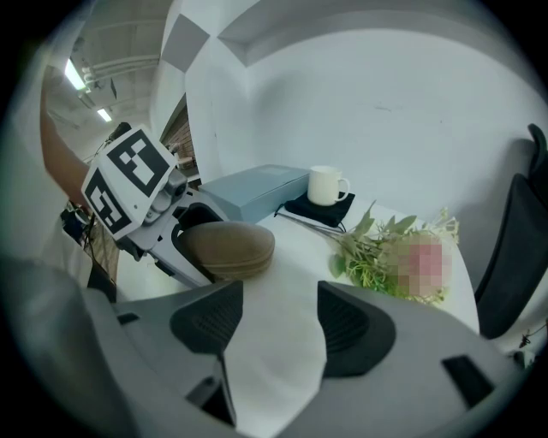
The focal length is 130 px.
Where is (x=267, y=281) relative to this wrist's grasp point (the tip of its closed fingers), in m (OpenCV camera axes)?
(-0.006, 0.039, 0.068)

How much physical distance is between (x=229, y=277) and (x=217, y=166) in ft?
1.91

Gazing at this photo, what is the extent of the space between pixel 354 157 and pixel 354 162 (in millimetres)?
14

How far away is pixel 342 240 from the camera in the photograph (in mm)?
187

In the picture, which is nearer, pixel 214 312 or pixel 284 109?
pixel 214 312

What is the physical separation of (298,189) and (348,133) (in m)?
0.25

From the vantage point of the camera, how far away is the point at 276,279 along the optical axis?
6.98 inches

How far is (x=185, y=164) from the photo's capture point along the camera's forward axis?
1307mm

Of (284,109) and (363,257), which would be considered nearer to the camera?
(363,257)

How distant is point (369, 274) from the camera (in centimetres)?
13.3

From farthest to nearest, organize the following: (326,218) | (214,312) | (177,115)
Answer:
(177,115)
(326,218)
(214,312)

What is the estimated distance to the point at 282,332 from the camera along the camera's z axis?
0.397 feet

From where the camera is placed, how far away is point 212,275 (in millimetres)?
156

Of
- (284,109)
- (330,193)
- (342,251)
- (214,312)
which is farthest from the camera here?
(284,109)

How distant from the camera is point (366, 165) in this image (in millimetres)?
345

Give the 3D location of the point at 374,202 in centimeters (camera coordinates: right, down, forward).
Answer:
(31.6, -5.1, 35.8)

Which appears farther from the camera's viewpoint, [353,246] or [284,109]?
[284,109]

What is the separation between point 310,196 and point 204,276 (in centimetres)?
29.9

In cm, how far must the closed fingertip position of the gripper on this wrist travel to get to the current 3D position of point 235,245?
6.8

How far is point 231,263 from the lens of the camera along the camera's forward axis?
149 millimetres

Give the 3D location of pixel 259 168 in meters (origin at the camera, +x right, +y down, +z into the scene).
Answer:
(-0.072, -0.205, 0.505)

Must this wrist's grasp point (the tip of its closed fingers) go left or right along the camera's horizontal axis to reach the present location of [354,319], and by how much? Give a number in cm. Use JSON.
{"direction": "right", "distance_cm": 4.7}

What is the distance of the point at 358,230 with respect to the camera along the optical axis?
160mm

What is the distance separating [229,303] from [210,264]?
8.9cm

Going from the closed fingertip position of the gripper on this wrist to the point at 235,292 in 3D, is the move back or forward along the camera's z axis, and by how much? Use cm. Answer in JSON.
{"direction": "back", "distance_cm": 1.9}

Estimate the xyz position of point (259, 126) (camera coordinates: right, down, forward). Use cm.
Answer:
(-8.4, -44.0, 53.7)

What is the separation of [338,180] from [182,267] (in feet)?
1.14
